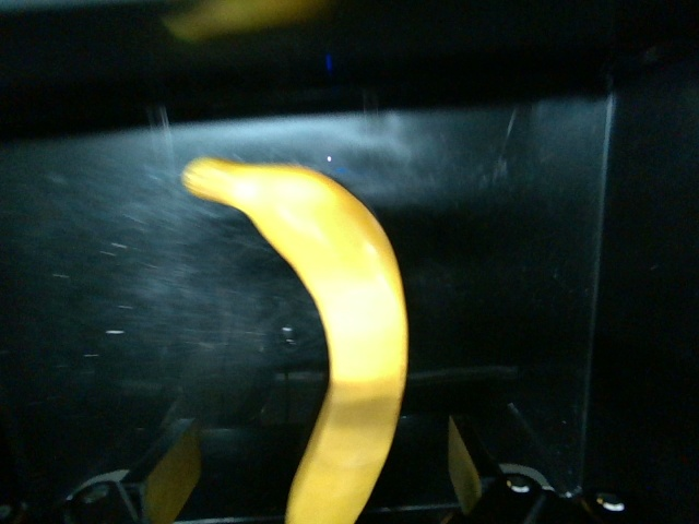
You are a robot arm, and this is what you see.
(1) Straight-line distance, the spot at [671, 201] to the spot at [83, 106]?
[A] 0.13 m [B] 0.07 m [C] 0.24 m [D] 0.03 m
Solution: [C]
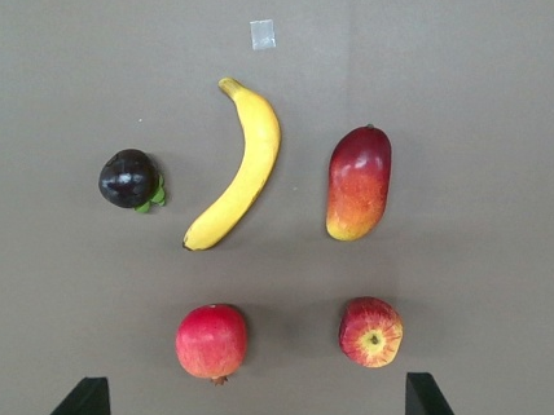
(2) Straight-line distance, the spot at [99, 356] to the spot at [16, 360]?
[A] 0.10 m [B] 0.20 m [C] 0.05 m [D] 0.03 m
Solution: [A]
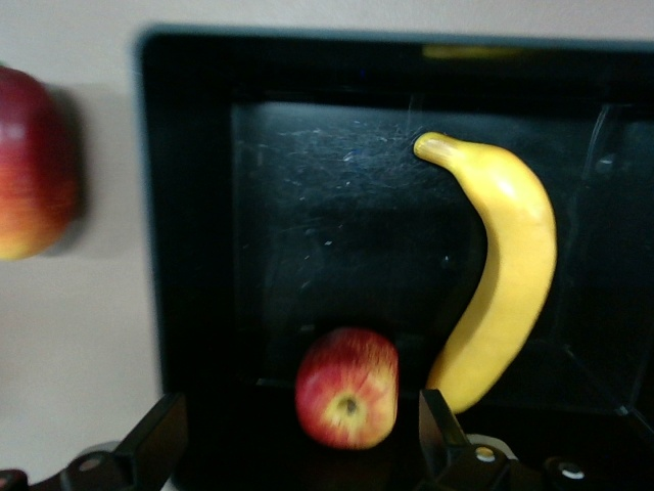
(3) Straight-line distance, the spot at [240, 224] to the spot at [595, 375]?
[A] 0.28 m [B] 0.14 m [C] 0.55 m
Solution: [A]
